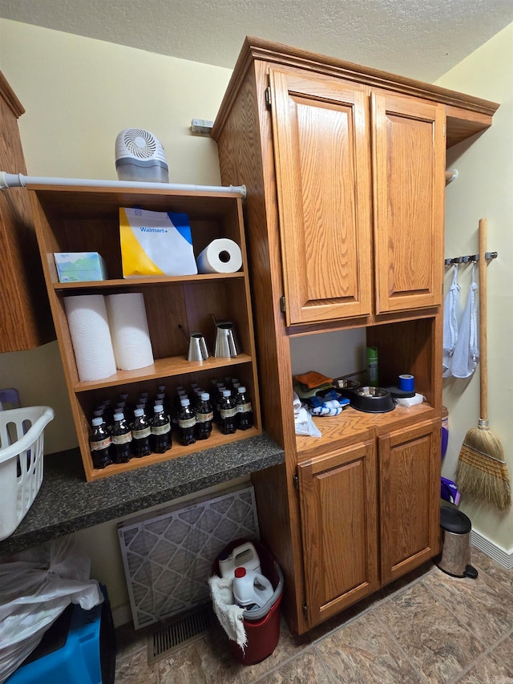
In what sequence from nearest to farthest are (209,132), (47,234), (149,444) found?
(47,234) < (149,444) < (209,132)

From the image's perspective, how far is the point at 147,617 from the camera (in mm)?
1240

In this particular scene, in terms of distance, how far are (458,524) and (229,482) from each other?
3.89 ft

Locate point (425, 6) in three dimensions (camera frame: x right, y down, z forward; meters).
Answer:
(0.65, -1.29, 1.04)

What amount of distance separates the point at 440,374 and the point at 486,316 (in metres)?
0.44

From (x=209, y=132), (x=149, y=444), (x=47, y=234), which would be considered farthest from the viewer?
(x=209, y=132)

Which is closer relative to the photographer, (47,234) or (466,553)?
(47,234)

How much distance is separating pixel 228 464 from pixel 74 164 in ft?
4.21

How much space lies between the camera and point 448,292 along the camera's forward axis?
58.8 inches

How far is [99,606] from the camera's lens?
103cm

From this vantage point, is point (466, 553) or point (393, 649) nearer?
point (393, 649)

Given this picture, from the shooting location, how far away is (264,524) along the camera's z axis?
1.34 meters

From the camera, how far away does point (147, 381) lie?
3.92 feet

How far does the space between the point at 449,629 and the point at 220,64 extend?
2.65m

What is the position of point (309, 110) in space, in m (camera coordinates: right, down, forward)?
(0.17, -0.75, 0.88)

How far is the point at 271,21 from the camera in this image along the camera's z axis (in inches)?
41.3

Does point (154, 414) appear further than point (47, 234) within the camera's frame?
Yes

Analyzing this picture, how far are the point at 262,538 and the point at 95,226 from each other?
1657 mm

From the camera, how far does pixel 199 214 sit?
114 centimetres

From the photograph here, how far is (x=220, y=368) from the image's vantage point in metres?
1.32

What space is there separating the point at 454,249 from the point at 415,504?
4.38ft

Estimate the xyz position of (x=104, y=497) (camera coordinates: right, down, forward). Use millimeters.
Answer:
(-468, 479, 833)

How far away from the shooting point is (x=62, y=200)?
875 millimetres
